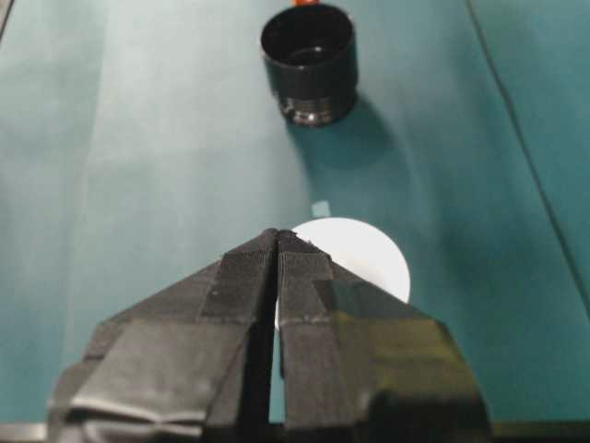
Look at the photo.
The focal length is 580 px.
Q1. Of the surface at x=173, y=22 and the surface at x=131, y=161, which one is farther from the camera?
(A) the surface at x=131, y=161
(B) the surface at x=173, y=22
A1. B

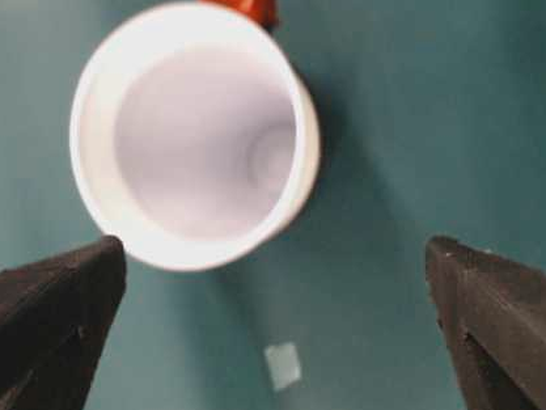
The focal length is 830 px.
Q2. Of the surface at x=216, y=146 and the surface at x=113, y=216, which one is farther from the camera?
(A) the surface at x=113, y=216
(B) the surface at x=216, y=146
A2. B

